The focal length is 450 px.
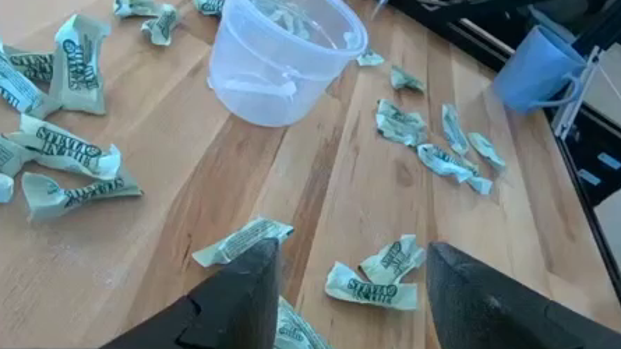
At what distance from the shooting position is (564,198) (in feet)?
1.707

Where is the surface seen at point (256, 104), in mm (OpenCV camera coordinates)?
(-39, -51, 332)

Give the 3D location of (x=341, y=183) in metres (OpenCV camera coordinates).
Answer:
(0.024, 0.007, 0.346)

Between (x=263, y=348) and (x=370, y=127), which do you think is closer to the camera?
(x=263, y=348)

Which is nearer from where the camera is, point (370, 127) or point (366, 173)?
point (366, 173)

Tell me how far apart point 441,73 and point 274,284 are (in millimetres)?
559

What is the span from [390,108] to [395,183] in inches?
4.08

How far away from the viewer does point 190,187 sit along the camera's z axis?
0.906 feet

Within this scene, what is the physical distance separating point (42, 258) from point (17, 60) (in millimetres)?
124

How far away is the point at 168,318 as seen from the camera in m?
0.068

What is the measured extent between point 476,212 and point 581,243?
0.152m

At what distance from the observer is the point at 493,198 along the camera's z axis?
1.442ft

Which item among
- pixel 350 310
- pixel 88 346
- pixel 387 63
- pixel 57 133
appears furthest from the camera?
pixel 387 63

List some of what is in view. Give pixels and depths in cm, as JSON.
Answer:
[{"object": "cup", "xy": [278, 39], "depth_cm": 28.0}]

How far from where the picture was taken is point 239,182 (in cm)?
29.8

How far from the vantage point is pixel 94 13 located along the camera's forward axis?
0.345m

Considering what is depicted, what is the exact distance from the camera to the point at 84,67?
0.279 meters

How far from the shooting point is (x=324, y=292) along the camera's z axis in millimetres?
269
